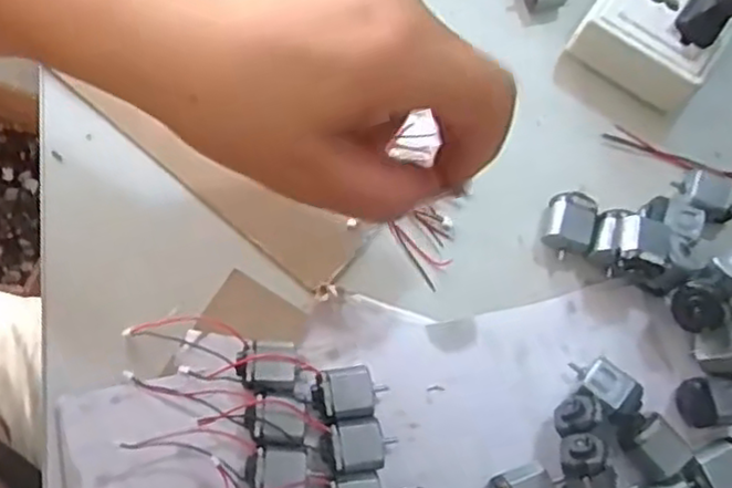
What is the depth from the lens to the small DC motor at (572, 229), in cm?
31.3
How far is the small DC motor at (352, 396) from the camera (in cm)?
28.9
